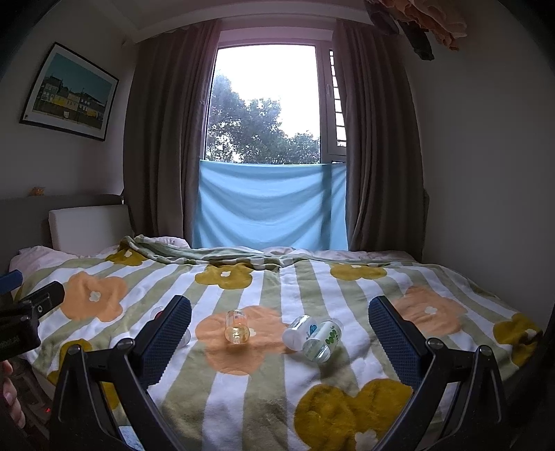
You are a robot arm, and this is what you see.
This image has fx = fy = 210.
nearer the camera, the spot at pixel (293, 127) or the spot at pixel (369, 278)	the spot at pixel (369, 278)
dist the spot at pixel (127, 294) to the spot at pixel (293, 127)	145 cm
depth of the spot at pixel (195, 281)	79 cm
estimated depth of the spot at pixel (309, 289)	74 cm
